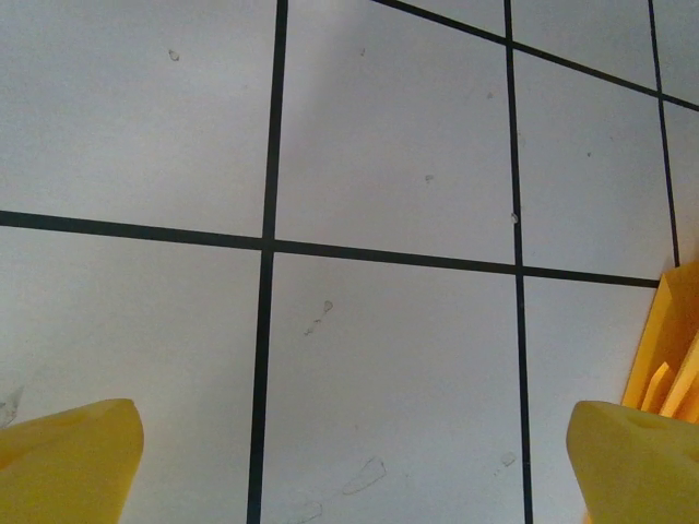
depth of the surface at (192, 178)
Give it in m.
0.128 m

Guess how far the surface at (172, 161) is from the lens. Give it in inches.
5.0 in

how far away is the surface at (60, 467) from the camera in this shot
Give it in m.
0.069 m

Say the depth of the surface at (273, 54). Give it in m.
0.144 m

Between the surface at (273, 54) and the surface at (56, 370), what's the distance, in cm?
11.5 cm

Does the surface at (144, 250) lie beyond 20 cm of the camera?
no

